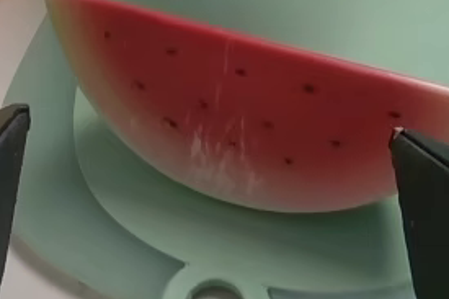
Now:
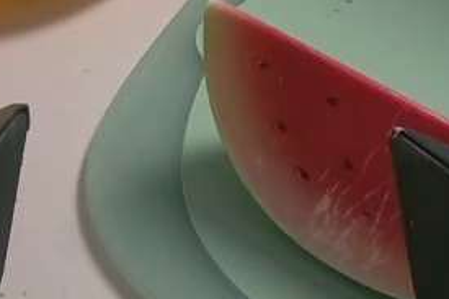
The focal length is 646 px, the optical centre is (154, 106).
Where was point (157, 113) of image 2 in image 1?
[48, 104]
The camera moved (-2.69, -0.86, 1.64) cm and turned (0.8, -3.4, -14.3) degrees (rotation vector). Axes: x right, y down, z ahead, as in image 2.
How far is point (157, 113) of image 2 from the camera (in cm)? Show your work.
Match in image 1: (48, 104)
Lens distortion: small
With the camera's turn undone = (48, 104) rotated by (-0.8, 3.4, 14.3) degrees = (89, 92)
Disparity in x = 89 - 157 = -68 px
Pixels from centre = 89 - 154 = -65 px
Depth = (focal length × move right - pixels from centre × move ahead) / disparity = (646 × (-2.69) - (-65) × 1.64) / (-68) = (-1737.74 - (-106.6)) / (-68) = -1631.14 / (-68) = 24.0 cm
